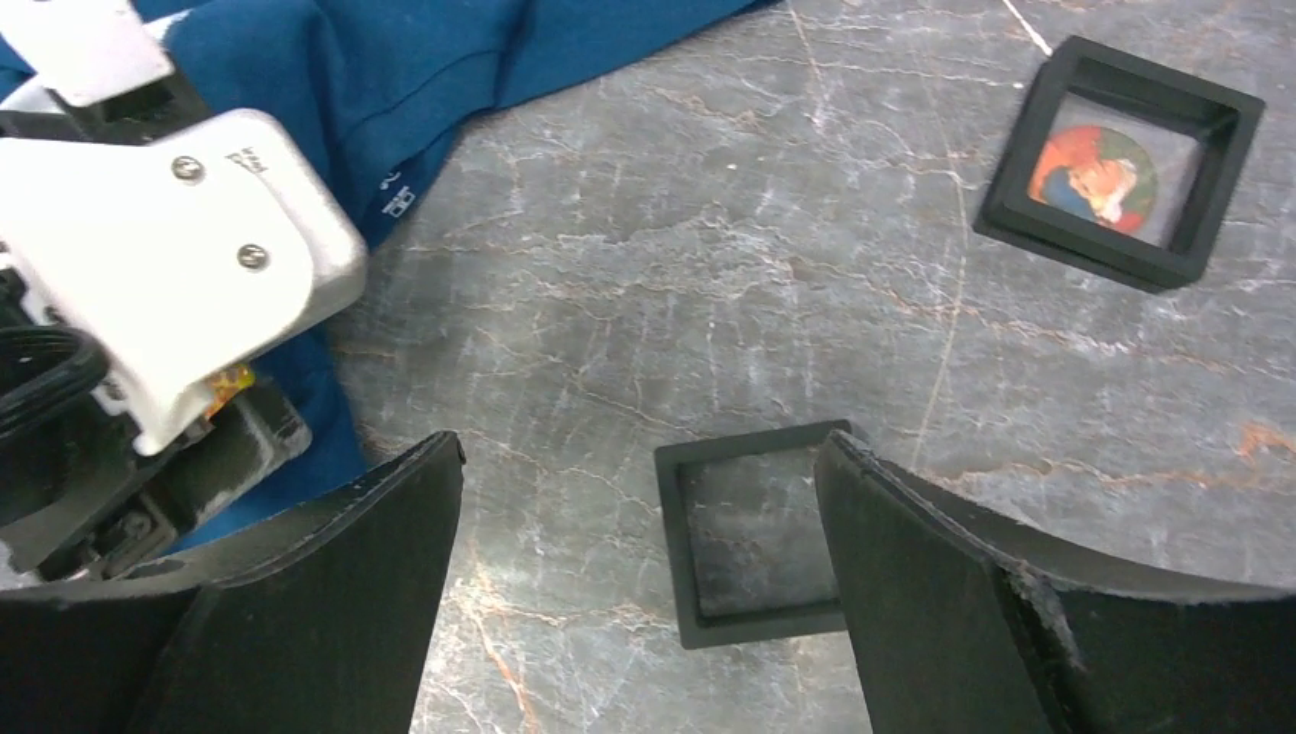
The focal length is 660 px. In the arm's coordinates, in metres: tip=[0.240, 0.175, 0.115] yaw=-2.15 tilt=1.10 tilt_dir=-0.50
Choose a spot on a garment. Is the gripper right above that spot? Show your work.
Garment: pixel (370, 75)
Where the gripper would land: (685, 468)
Offset right in the image ≈ -0.125 m
Offset up in the image ≈ 0.161 m
Image right, in the arm's axes = (cos(yaw), sin(yaw)) = (cos(-2.15), sin(-2.15)) = (-0.547, -0.837)
Image up, in the arm's axes = (-sin(yaw), cos(yaw)) = (0.837, -0.547)
Move = offset right · image right + offset up · image up = -0.125 · (-0.547, -0.837) + 0.161 · (0.837, -0.547) = (0.203, 0.017) m
Target = tip + move = (0.240, 0.175) + (0.203, 0.017) = (0.443, 0.192) m
Distance to move = √(0.203² + 0.017²) = 0.204 m
Lined up (within 0.02 m)? 0.204 ≥ 0.02, so no
